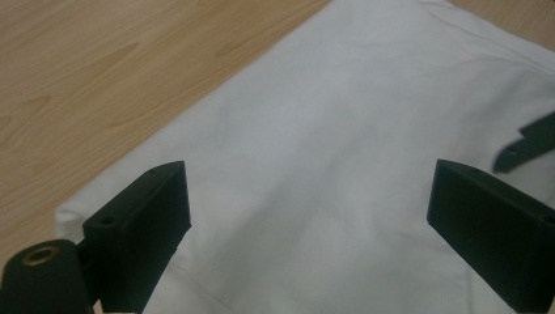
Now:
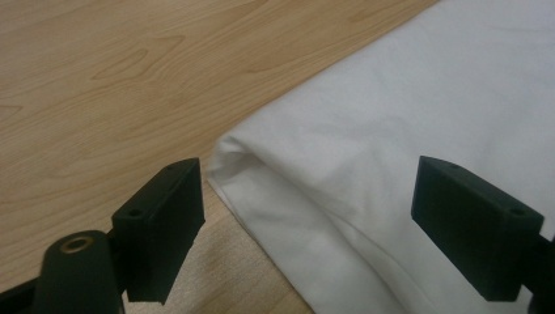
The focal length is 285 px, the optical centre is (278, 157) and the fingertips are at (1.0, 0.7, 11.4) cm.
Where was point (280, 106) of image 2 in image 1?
[119, 167]
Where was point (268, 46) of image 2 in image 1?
[134, 95]
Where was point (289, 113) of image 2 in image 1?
[126, 173]
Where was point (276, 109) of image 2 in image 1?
[115, 171]
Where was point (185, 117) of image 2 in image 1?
[47, 181]
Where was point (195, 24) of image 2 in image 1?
[62, 81]
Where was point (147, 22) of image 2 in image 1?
[11, 87]
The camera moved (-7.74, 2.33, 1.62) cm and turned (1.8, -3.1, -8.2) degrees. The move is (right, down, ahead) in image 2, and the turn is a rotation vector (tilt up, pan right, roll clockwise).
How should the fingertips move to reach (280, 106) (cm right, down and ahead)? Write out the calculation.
Same point in image 1: (119, 167)
Lens distortion: small
Without the rotation = (119, 167) rotated by (-1.8, 3.1, 8.2) degrees = (138, 154)
Disparity in x = 138 − 280 = -142 px
Pixels from centre = 138 − 278 = -140 px
Depth = (focal length × move right − pixels from centre × move ahead) ÷ disparity = (285 × (-7.74) − (-140) × 1.62) ÷ (-142) = (-2205.9 − (-226.8)) ÷ (-142) = -1979.1 ÷ (-142) = 13.9 cm
Right of the camera = (x − centre x) × depth ÷ focal length = (280 − 278) × 13.9 ÷ 285 = 0.1 cm
Down from the camera = (y − centre y) × depth ÷ focal length = (106 − 157) × 13.9 ÷ 285 = -2.5 cm
Offset = (right, down, depth) − fingertips = (0.1, -2.5, 13.9) − (1.0, 0.7, 11.4) = (-0.9, -3.2, 2.5) cm
Between the fingers? no
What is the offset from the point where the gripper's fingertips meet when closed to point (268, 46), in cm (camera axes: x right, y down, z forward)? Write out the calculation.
Same point in image 1: (134, 95)
Lens distortion: small
Without the rotation = (134, 95) rotated by (-1.8, 3.1, 8.2) degrees = (163, 88)
Disparity in x = 163 − 268 = -105 px
Pixels from centre = 163 − 278 = -115 px
Depth = (focal length × move right − pixels from centre × move ahead) ÷ disparity = (285 × (-7.74) − (-115) × 1.62) ÷ (-105) = (-2205.9 − (-186.3)) ÷ (-105) = -2019.6 ÷ (-105) = 19.2 cm
Right of the camera = (x − centre x) × depth ÷ focal length = (268 − 278) × 19.2 ÷ 285 = -0.7 cm
Down from the camera = (y − centre y) × depth ÷ focal length = (46 − 157) × 19.2 ÷ 285 = -7.5 cm
Offset = (right, down, depth) − fingertips = (-0.7, -7.5, 19.2) − (1.0, 0.7, 11.4) = (-1.7, -8.2, 7.8) cm
Between the fingers? no
